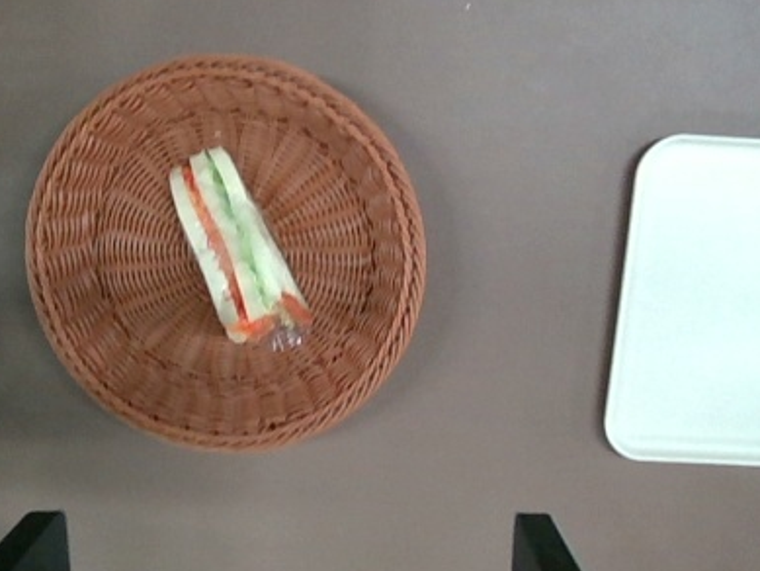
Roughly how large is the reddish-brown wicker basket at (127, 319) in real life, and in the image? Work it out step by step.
Real size ≈ 28.9 cm
Edge pixels: (28, 254), (424, 254)
Size in pixels = 424 − 28 = 396 px
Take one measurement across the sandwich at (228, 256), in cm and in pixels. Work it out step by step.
Real size ≈ 5.1 cm
Edge pixels: (201, 270), (270, 236)
Size in pixels = √((270 − 201)² + (270 − 236)²) = 77 px
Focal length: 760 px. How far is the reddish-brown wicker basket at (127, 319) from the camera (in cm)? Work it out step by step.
Distance from the camera = focal length × real size ÷ size in pixels = 760 × 28.9 ÷ 396 = 55.5 cm
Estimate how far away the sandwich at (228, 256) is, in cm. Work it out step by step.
Distance from the camera = focal length × real size ÷ size in pixels = 760 × 5.1 ÷ 77 = 50.3 cm
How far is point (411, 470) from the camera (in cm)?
64.1
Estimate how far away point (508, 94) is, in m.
0.578
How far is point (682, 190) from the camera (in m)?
0.587
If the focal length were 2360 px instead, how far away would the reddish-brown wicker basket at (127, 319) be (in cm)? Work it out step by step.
Distance from the camera = focal length × real size ÷ size in pixels = 2360 × 28.9 ÷ 396 = 172.2 cm
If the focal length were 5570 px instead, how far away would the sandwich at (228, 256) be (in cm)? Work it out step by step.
Distance from the camera = focal length × real size ÷ size in pixels = 5570 × 5.1 ÷ 77 = 368.9 cm
